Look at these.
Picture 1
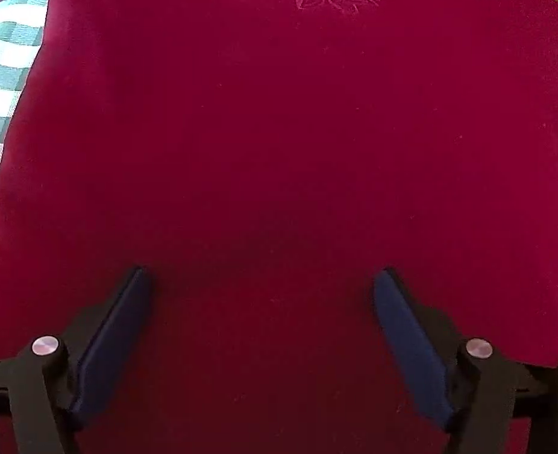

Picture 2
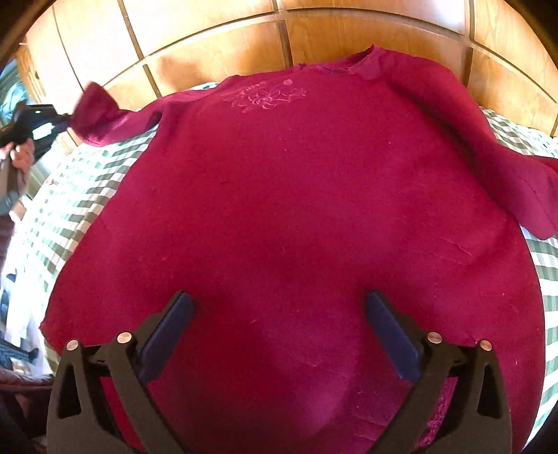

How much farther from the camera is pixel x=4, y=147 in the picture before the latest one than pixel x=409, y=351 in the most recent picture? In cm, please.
5.3 centimeters.
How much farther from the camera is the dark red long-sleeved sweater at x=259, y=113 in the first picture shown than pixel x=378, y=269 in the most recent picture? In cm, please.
4.0 centimeters.
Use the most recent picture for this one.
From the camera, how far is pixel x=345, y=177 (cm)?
13.8 centimeters.
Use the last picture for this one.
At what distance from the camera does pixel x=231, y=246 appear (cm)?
12.1 centimeters.
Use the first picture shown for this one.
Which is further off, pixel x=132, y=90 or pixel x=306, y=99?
Pixel x=306, y=99.
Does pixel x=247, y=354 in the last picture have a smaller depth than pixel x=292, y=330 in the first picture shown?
Yes.
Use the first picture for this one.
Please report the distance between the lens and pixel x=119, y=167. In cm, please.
12.1 centimeters.
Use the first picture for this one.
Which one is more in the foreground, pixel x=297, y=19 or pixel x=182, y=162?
Pixel x=182, y=162.
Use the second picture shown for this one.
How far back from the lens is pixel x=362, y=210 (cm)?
12.3 centimeters.
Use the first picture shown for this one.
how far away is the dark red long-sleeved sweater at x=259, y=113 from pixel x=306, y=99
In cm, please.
2.3 centimeters.
